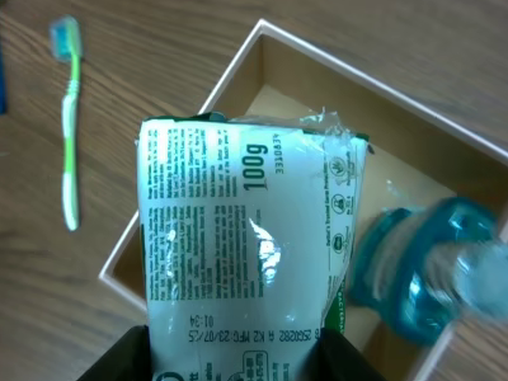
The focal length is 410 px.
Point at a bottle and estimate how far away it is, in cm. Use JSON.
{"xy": [438, 272], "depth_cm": 18.0}
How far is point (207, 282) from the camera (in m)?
0.080
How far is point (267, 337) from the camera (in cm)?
8.0
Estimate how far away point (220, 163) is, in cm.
8.1
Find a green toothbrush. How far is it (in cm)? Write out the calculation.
Location: (65, 37)
Endpoints: (64, 17), (78, 221)
Size in pixels = √((78 − 64)² + (221 − 17)²) = 204 px
Actual size ≈ 18.6 cm
Depth = focal length × actual size ÷ size in pixels = 410 × 18.6 ÷ 204 = 37.4 cm
